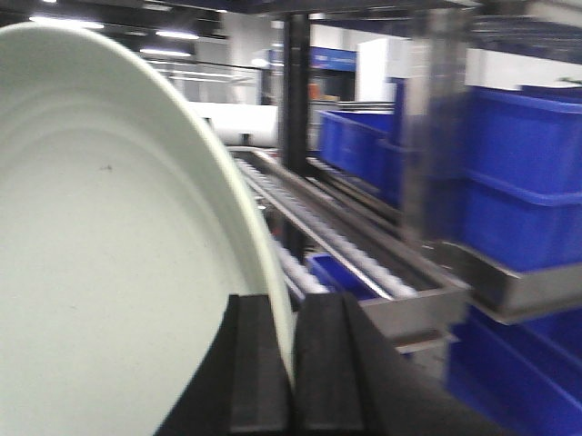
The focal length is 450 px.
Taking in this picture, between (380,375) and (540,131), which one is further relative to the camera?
(540,131)

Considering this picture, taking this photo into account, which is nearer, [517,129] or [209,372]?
[209,372]

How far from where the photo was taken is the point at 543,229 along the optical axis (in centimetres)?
73.4

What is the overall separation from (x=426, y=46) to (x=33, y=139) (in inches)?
25.15

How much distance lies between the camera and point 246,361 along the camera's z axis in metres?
0.083

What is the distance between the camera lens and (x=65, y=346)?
0.567ft

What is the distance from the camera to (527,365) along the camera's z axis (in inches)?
43.64

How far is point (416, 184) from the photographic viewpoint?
0.788 metres

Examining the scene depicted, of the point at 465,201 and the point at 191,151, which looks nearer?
the point at 191,151

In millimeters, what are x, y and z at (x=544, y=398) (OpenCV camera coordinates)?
(602, 468, 1079)

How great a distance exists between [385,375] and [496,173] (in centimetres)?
78.2

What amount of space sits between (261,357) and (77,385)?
0.397ft

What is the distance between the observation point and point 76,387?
170 millimetres

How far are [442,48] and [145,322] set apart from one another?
656mm

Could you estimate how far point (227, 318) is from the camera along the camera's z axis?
0.097 metres

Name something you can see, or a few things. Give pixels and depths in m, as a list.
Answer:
- plate [110,273]: 0.169 m

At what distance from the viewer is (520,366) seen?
1129 millimetres

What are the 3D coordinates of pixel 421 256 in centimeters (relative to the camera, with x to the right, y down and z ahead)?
(23.5, 9.8, 81.3)
